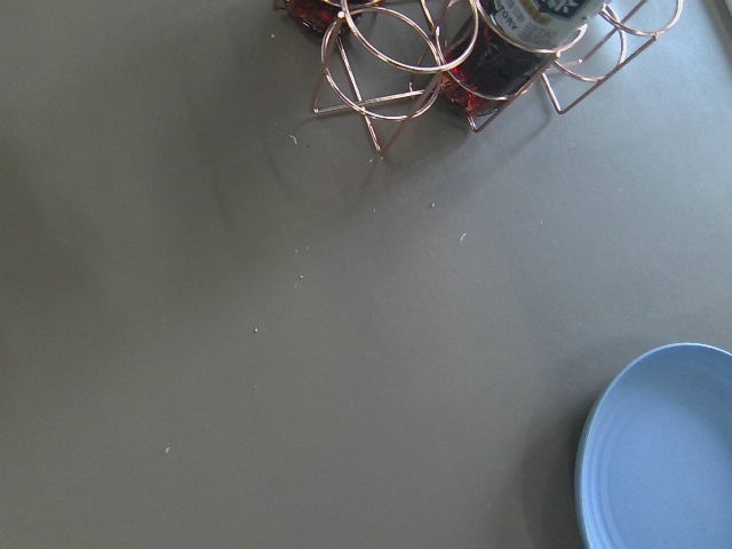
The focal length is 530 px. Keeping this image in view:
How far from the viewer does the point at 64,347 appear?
12.98 inches

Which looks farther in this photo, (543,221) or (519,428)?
(543,221)

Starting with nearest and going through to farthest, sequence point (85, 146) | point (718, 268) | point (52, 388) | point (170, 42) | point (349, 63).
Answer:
point (52, 388) < point (85, 146) < point (170, 42) < point (349, 63) < point (718, 268)

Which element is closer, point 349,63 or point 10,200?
point 10,200

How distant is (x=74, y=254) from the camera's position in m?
0.342

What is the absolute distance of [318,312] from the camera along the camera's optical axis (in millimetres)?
377

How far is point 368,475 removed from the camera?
0.363 metres

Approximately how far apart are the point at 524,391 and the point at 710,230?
25.4 centimetres

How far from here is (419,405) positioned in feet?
1.255

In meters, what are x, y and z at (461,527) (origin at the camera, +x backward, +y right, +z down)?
(-0.372, 0.067, 0.176)

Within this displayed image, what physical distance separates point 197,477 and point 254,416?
5.0cm

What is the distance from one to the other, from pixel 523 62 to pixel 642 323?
242 mm

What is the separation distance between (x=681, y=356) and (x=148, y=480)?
0.400m

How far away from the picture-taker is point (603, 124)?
1.589 ft

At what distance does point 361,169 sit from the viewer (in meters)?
0.409

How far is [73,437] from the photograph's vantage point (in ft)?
1.052

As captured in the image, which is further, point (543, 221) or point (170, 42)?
point (543, 221)

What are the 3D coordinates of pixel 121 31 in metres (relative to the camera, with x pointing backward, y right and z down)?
(-0.381, -0.176, -0.177)

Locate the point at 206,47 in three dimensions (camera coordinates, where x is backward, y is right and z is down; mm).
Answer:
(-396, -119, -171)

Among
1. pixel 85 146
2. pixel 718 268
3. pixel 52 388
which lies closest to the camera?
pixel 52 388

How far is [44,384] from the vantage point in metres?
0.322

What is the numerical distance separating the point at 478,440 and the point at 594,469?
0.095m

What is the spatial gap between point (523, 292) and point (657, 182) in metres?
0.184
